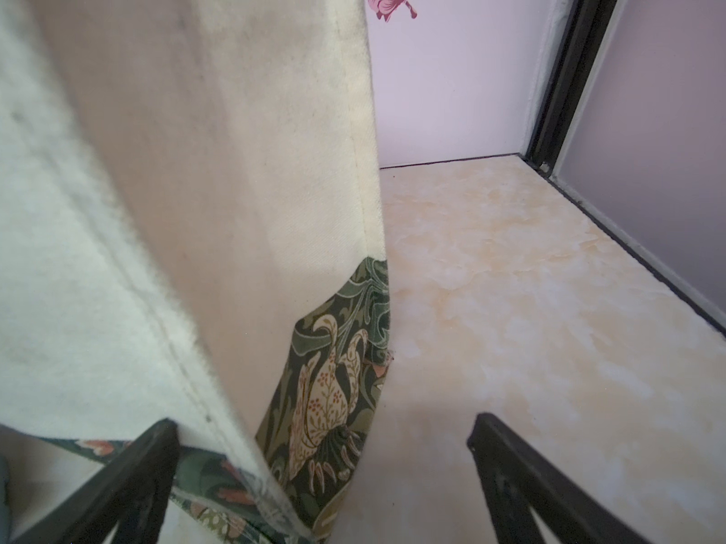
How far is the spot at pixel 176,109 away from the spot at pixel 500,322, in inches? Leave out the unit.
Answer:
9.7
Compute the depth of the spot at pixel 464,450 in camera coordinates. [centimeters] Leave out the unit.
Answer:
18.5
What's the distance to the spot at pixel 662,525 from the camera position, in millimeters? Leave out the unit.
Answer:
167
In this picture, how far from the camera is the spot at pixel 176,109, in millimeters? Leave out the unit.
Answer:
60
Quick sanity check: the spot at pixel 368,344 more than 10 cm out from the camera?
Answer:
Yep.
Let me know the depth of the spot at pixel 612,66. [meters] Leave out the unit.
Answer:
0.385
